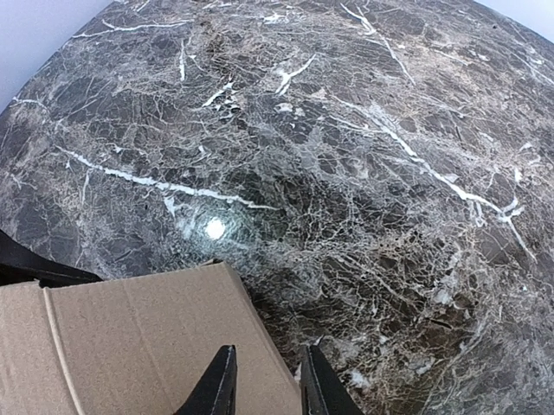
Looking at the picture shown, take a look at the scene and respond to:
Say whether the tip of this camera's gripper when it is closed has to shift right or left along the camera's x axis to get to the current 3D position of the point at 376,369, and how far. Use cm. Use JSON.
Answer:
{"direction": "right", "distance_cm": 7.0}

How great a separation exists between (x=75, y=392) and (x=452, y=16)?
1.650 ft

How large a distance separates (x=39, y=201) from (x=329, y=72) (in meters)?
0.339

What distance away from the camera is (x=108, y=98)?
1.001 ft

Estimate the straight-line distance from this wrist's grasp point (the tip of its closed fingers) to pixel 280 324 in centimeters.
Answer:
9.6

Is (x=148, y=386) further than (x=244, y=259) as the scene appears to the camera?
No

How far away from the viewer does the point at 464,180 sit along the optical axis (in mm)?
206

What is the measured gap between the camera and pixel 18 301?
7.8 cm

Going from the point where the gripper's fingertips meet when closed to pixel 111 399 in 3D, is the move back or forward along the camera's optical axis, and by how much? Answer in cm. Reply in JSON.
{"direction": "back", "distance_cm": 1.7}

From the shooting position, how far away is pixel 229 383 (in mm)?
78

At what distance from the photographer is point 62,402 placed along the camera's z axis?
0.216ft

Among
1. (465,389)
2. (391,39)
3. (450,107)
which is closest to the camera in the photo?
(465,389)

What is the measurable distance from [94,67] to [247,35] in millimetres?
227

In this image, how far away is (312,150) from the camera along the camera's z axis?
0.234 metres

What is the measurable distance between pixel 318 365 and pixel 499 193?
0.223 m

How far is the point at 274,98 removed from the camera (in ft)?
0.858

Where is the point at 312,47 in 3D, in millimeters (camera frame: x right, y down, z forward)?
(47, -173, 286)

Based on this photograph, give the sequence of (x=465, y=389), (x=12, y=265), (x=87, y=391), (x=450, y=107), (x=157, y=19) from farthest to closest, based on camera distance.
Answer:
(x=157, y=19) → (x=450, y=107) → (x=465, y=389) → (x=12, y=265) → (x=87, y=391)

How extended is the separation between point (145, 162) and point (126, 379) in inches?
8.18

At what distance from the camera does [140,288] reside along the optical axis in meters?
0.113

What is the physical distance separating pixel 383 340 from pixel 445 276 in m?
0.064

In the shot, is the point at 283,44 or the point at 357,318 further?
the point at 283,44

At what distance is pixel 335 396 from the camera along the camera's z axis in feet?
0.204

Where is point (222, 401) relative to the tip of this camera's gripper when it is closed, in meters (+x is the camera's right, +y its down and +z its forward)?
(-0.013, 0.001, -0.025)

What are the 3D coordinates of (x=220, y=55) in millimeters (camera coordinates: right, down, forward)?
(-54, -171, 300)

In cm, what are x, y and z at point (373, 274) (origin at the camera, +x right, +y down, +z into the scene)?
(7.1, 4.5, 19.0)

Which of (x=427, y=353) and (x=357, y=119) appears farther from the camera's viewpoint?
(x=357, y=119)
